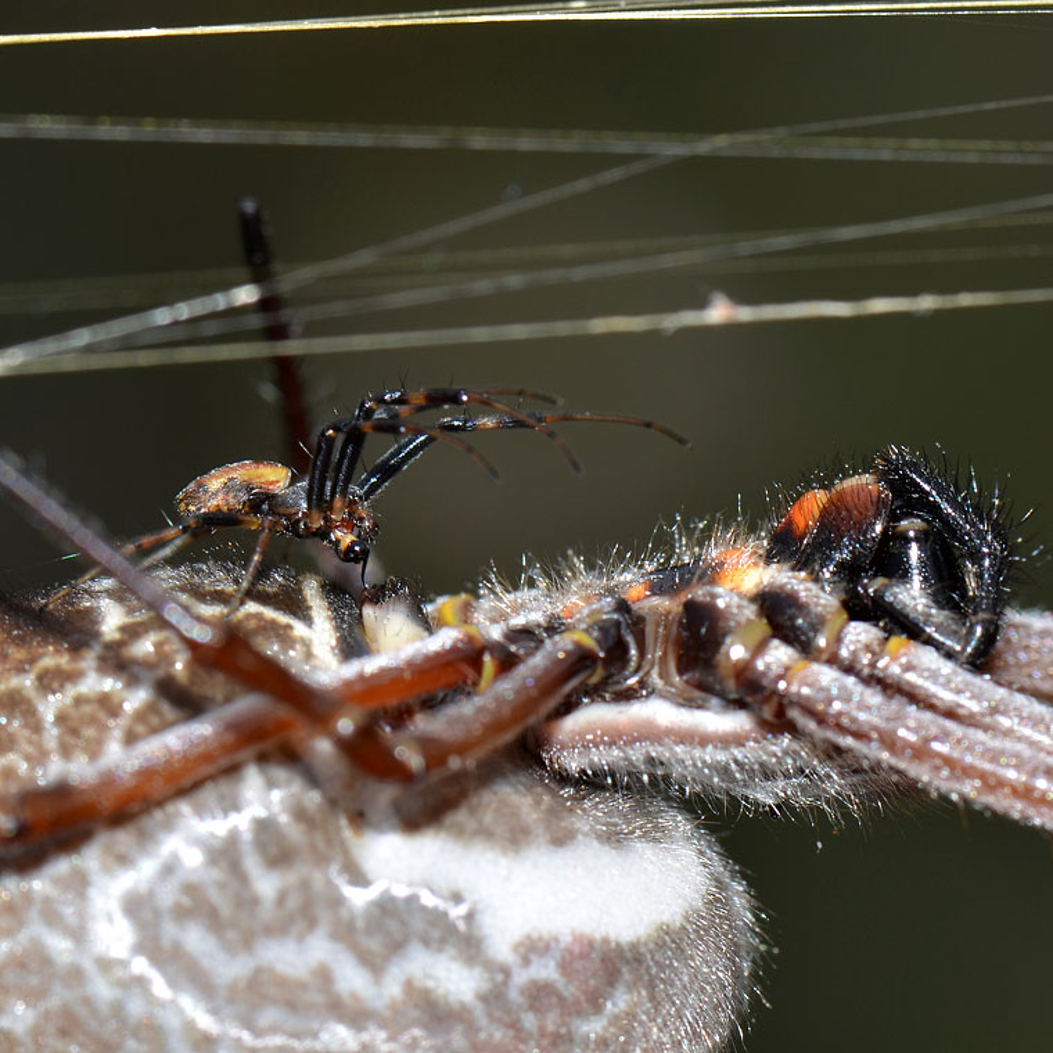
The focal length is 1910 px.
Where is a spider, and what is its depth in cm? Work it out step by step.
Pixel: (338, 466)
Opposite edges: (56, 593), (665, 427)
Size in the image = √((665 - 56)² + (593 - 427)²) = 631 px
Actual size ≈ 1.6 cm
Depth = focal length · actual size / size in the image = 1910 · 1.6 / 631 = 4.8 cm
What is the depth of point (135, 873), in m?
0.036
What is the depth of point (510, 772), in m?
0.039
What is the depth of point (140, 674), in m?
0.038
